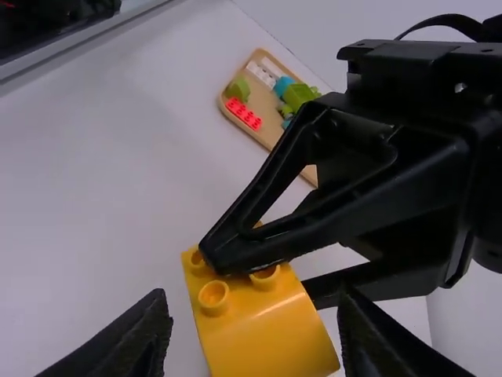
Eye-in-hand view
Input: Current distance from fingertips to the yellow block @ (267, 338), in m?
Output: 0.016
